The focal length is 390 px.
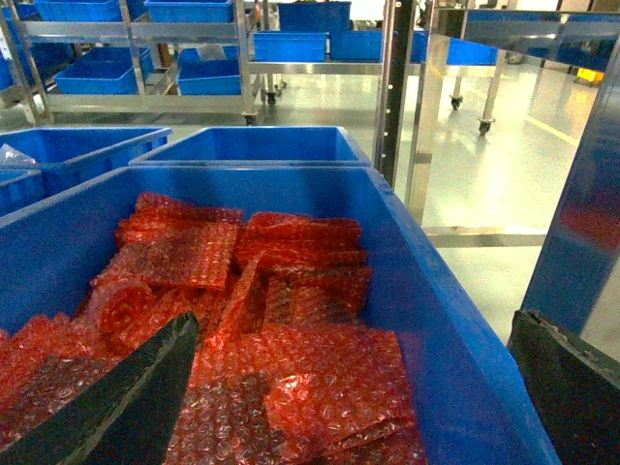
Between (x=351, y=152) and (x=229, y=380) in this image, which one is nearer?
(x=229, y=380)

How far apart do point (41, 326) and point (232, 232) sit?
0.203 metres

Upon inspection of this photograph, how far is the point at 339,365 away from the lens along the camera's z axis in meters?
0.263

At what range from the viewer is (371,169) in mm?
529

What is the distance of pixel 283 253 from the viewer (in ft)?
1.404

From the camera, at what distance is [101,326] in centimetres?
30.7

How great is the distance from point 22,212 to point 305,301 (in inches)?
10.42

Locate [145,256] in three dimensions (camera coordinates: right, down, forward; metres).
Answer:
(-0.185, 0.019, 0.419)

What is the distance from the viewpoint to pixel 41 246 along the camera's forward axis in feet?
1.130

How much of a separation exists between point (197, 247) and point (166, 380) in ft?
1.182

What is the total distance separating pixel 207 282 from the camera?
376 mm

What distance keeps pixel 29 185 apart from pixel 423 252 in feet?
1.646

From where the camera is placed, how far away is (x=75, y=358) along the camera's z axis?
0.855ft

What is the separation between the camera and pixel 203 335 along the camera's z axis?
31.7 centimetres

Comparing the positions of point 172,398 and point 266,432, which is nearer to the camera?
point 172,398

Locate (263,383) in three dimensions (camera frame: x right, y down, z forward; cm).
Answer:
(-3.5, 9.3, 25.0)

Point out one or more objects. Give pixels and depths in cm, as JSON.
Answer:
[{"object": "dark post", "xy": [397, 87], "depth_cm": 75.3}]

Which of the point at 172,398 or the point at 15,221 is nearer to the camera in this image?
the point at 172,398
